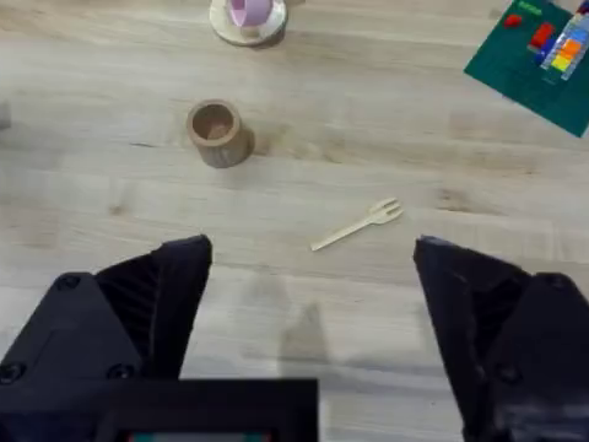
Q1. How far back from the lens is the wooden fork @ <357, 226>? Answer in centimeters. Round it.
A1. 49 centimeters

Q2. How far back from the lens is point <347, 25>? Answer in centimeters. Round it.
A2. 58 centimeters

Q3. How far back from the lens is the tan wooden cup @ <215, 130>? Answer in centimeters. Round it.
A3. 51 centimeters

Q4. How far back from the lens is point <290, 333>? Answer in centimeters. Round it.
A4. 47 centimeters

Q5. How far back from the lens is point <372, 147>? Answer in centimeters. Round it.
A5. 53 centimeters

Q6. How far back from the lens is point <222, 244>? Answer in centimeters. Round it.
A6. 50 centimeters

